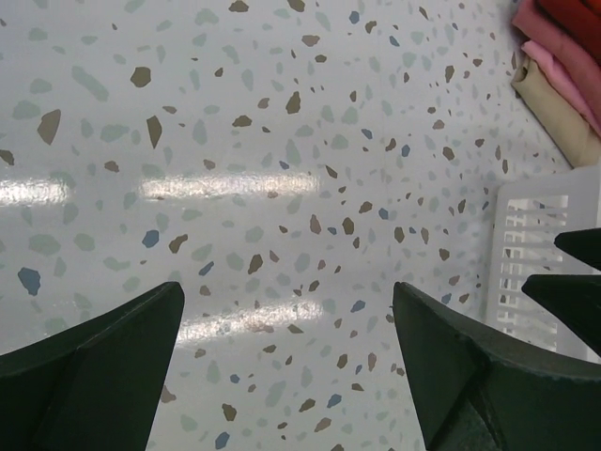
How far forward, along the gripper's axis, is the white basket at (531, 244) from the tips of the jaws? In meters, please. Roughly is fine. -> ~0.21 m
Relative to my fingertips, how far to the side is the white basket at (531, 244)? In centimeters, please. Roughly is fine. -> 29 cm to the right
